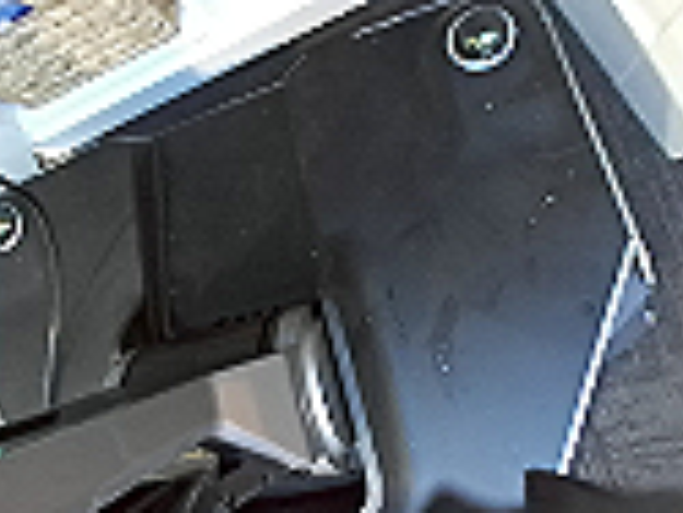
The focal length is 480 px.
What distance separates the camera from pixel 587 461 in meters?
0.614

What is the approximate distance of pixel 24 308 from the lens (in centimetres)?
50.7

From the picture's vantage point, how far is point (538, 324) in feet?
1.239

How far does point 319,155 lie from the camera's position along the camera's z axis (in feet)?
1.465

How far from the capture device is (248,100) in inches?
20.91

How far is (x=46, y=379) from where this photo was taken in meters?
0.484

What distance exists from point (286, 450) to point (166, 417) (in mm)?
104

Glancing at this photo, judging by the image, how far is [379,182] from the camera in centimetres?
42.7

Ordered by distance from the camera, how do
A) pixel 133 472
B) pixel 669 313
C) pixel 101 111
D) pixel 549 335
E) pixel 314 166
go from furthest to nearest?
pixel 101 111 > pixel 669 313 > pixel 314 166 > pixel 549 335 > pixel 133 472

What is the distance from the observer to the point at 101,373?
467mm

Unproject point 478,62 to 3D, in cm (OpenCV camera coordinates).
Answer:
(11.3, -16.3, 41.4)

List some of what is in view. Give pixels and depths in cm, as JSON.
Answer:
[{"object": "woven basket", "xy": [40, 40], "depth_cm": 60.1}]

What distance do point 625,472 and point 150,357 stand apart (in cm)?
57.4

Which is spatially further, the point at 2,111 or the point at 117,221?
the point at 2,111

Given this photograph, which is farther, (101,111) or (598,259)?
(101,111)

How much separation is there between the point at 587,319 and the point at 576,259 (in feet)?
0.149

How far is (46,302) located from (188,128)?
256 millimetres

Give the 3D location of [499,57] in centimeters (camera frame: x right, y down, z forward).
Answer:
(13.0, -16.5, 41.0)
